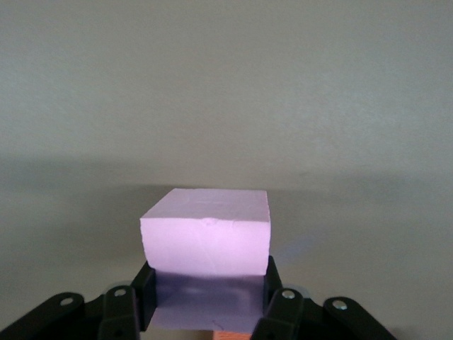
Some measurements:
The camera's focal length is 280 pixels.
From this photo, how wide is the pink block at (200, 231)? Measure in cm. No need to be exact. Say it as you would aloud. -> Six centimetres.
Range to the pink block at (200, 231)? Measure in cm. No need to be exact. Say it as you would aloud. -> Thirteen centimetres.
